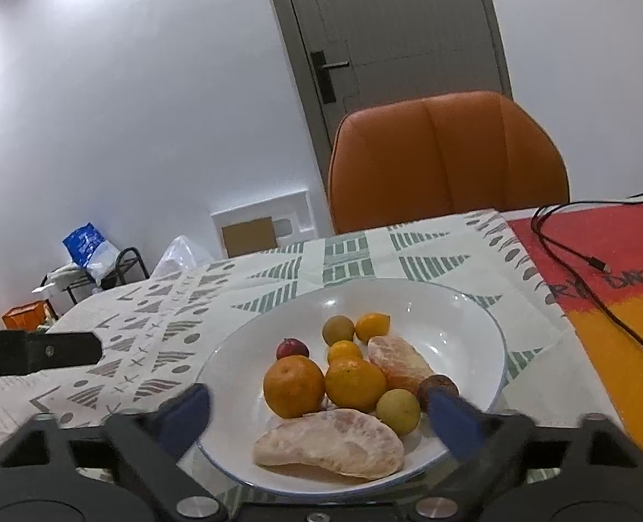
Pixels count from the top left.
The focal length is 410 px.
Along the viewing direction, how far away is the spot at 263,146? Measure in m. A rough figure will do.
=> Approximately 1.72 meters.
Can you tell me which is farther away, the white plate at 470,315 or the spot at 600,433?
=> I think the white plate at 470,315.
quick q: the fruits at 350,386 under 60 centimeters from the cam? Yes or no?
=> yes
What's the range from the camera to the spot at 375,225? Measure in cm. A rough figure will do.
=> Maybe 74 centimeters.
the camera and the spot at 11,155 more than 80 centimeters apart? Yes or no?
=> yes
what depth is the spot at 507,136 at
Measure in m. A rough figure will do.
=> Depth: 0.73 meters.
